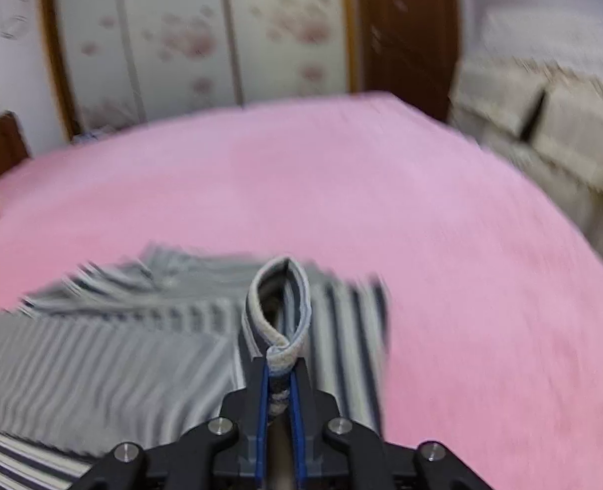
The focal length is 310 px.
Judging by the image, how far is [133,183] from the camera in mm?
588

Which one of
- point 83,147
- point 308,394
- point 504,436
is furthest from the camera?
point 83,147

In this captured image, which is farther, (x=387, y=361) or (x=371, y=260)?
(x=371, y=260)

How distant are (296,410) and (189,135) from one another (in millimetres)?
978

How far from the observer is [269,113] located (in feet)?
3.409

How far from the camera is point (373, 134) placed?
70.0 centimetres

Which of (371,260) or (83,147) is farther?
(83,147)

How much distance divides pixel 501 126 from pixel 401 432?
1344 mm

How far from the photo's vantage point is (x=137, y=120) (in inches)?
71.81

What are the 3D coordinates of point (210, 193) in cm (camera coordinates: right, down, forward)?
(-14.5, -8.6, 47.5)

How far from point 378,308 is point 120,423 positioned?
0.211 meters

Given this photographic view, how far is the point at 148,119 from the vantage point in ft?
6.000

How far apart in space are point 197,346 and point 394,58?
272.8 cm

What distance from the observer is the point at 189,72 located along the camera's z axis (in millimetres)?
1673

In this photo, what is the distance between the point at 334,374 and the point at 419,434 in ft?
0.234

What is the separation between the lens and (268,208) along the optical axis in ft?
1.351

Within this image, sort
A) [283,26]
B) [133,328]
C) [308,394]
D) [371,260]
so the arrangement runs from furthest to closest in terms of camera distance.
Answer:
[283,26], [371,260], [133,328], [308,394]

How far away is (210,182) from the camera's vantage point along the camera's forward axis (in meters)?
0.523

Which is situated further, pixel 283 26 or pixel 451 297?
pixel 283 26

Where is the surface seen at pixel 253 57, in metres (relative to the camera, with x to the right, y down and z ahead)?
(-0.272, -1.205, 1.654)

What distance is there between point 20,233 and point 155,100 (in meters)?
1.641

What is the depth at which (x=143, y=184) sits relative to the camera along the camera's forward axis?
566mm

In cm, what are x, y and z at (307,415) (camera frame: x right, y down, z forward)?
(0.3, 5.0, 8.0)
